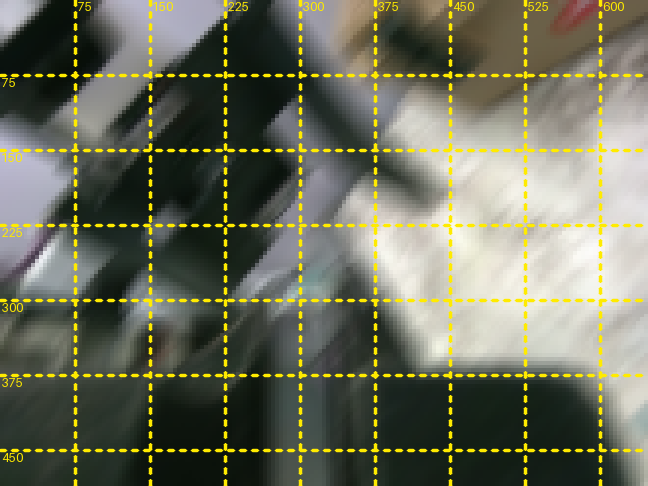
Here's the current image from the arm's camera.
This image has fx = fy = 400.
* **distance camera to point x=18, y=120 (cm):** 22.5
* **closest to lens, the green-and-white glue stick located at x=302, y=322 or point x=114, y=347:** green-and-white glue stick located at x=302, y=322
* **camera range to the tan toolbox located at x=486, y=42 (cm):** 39.2
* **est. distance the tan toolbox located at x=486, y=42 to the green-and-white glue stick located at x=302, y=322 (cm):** 38.6
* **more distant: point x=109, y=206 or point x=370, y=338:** point x=109, y=206
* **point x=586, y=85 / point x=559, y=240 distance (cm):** 16.3
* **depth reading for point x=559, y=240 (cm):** 38.6
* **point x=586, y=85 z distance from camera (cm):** 40.0
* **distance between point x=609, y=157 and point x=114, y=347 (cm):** 283.6
